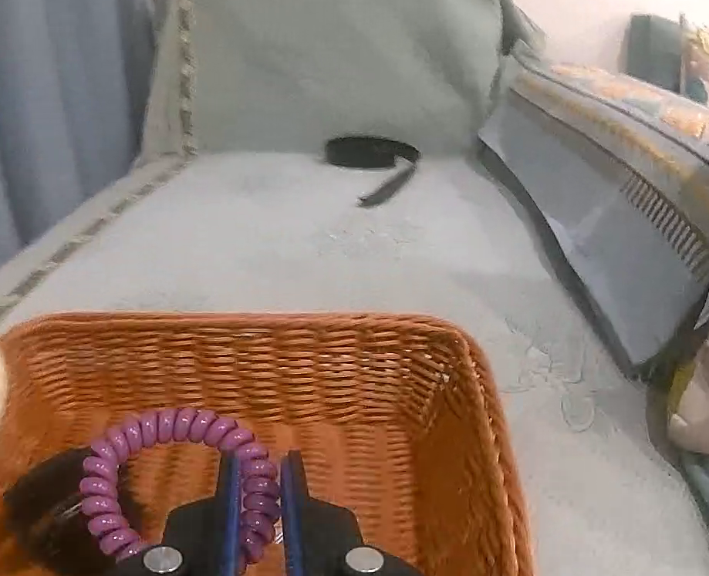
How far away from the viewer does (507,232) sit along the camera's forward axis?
61.7 cm

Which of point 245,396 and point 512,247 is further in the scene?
point 512,247

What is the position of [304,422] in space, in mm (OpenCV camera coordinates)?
(-28, 78, 269)

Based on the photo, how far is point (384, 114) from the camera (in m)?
0.957

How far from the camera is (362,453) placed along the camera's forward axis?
251 millimetres

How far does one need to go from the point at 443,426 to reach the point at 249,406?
0.114m

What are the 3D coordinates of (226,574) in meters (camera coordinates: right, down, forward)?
(-0.021, 0.050, 0.070)

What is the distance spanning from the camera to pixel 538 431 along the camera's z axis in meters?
0.296

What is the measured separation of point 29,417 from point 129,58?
1031 mm

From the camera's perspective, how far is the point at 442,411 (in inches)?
9.83

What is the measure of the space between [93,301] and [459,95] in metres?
0.828

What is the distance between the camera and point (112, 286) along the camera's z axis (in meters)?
0.437

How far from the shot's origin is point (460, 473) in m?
0.203

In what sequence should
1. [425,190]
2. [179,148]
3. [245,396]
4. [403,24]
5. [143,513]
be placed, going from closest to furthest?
1. [143,513]
2. [245,396]
3. [425,190]
4. [403,24]
5. [179,148]

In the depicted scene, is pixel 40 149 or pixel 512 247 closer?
pixel 512 247

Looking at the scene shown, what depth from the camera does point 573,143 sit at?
586 mm

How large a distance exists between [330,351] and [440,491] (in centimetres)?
9.9

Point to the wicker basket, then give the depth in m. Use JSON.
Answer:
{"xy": [465, 409], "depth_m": 0.224}

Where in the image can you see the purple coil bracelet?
(141,432)
